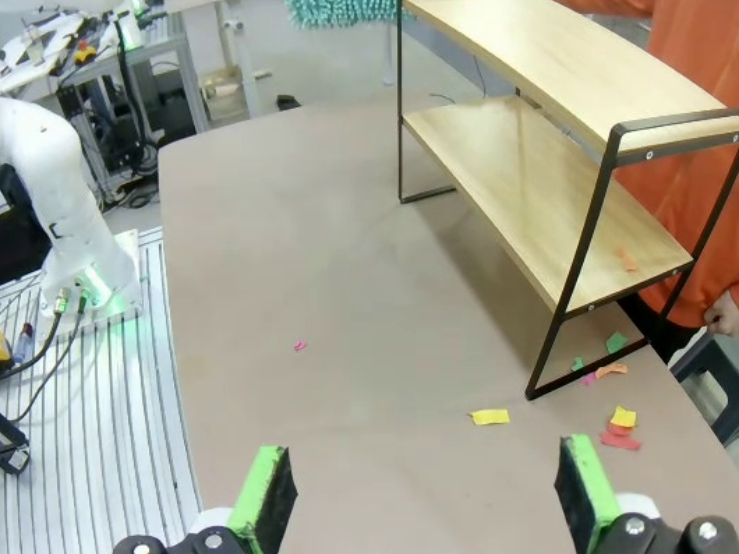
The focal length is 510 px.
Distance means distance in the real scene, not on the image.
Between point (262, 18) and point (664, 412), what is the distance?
4484 millimetres

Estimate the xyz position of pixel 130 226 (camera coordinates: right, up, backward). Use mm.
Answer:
(-1129, 244, -2188)

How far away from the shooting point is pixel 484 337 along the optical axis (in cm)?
63.4

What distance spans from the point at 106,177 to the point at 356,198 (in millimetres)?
1915

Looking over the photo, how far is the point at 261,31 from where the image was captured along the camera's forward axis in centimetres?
379.2

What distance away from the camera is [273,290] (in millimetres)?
708

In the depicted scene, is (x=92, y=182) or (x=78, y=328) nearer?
(x=78, y=328)

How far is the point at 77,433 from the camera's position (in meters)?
0.71

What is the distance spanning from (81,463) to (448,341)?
1.973 ft

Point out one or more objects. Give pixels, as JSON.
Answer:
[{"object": "shelf", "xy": [562, 137]}]

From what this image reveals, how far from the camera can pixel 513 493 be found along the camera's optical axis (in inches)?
19.34

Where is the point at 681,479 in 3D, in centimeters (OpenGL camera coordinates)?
(36.3, -23.4, -47.4)

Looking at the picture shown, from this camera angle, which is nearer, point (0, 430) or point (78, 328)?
point (0, 430)

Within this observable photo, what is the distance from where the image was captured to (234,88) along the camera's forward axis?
273.0 cm

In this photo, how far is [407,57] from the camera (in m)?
3.24

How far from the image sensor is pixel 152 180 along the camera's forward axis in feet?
7.87

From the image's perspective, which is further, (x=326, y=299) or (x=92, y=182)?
(x=92, y=182)

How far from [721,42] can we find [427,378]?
1.824ft
